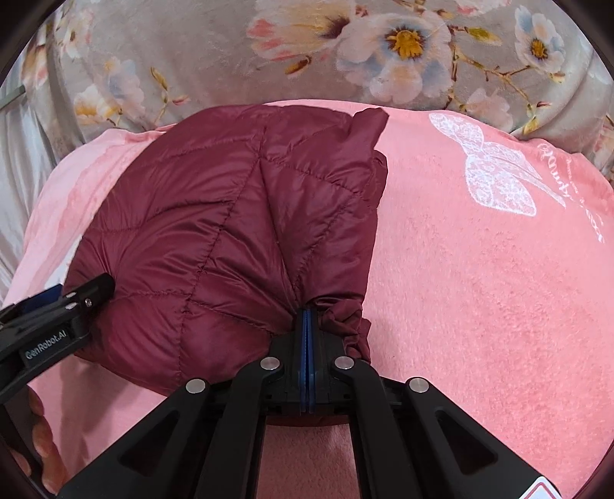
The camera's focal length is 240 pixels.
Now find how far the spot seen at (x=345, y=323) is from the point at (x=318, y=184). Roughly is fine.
7 centimeters
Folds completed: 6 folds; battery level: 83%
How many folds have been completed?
6 folds
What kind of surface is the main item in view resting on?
It is resting on a pink fabric surface with white printed patterns.
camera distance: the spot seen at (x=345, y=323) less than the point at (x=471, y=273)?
Yes
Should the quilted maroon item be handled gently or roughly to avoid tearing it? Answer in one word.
Gently
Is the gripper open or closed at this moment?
The gripper looks closed, with its jaws close together against the maroon fabric.
